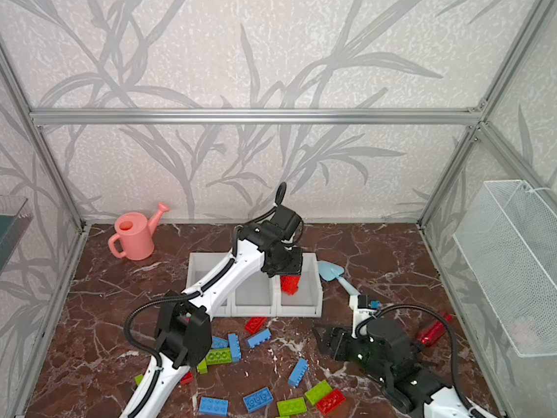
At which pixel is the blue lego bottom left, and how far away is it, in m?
(208, 405), 0.835 m
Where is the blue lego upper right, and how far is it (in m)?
(265, 335), 0.936 m
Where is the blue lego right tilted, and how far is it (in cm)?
(301, 366), 88.1 cm
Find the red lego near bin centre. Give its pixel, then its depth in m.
(254, 325), 0.960 m
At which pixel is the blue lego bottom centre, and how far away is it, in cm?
(254, 401), 83.7 cm
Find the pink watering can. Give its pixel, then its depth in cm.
(136, 233), 105.6 cm
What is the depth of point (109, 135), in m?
1.020
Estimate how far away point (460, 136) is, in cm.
102.9
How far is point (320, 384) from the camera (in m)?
0.878
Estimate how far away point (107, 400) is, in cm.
86.3
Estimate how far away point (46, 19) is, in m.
0.799
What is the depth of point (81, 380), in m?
0.891
